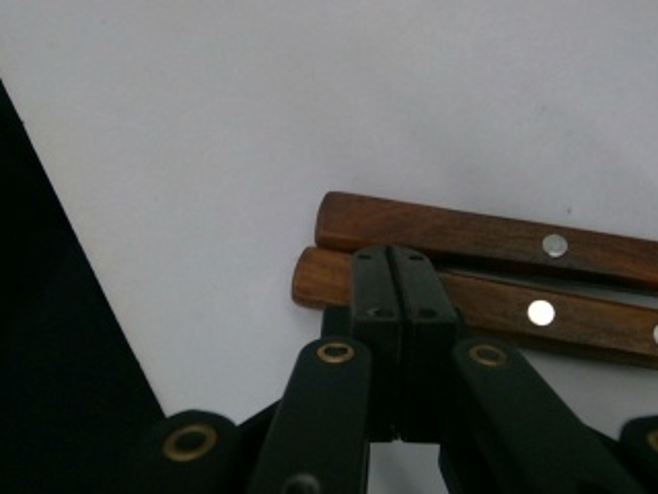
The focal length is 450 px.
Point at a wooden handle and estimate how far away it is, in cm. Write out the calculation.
Position in the image: (478, 241)
Endpoints: (513, 270), (521, 222)
Apparent size = √((521 − 513)² + (270 − 222)²) = 49 px
Physical size ≈ 1.3 cm
Depth = focal length × physical size ÷ apparent size = 450 × 1.3 ÷ 49 = 11.9 cm
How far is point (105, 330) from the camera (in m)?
0.133
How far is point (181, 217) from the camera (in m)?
0.139
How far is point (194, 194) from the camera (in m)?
0.142
